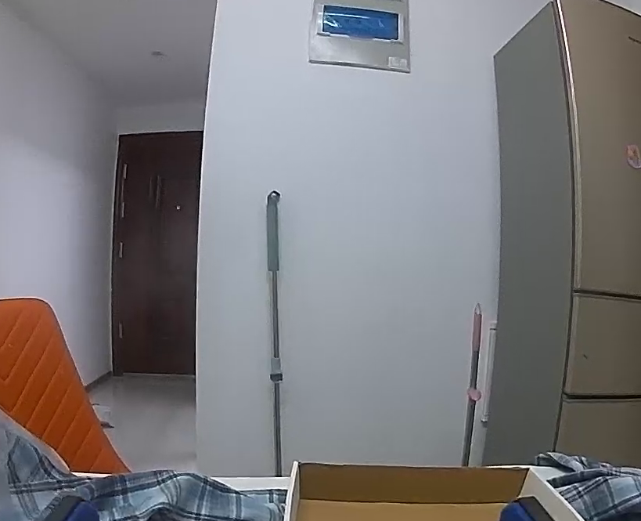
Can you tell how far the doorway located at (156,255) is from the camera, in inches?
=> About 155.6 inches from the camera.
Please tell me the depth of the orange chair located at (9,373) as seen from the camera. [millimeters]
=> That's 740 millimeters.
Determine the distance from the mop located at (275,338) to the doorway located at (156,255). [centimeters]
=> About 283.0 centimeters.
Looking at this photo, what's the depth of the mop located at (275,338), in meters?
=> 1.431 meters or so.
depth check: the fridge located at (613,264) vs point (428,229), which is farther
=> Point (428,229) is more distant.
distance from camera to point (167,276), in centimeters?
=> 394.2 centimeters or so.
